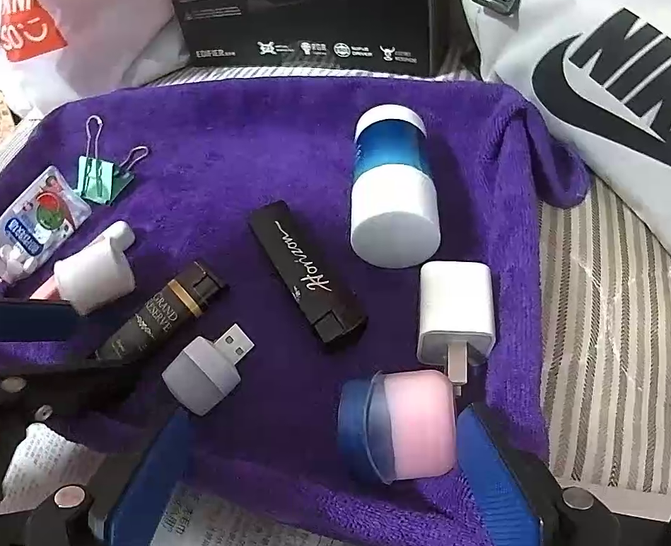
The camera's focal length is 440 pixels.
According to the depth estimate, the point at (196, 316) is 0.18 meters from the camera.
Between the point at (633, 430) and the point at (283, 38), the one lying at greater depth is the point at (283, 38).
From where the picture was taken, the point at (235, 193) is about 0.23 meters away.
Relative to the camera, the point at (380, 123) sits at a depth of 0.19 meters.
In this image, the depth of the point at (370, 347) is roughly 0.16 meters.
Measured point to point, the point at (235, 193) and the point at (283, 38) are 0.16 meters apart.
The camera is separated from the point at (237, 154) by 0.25 meters.
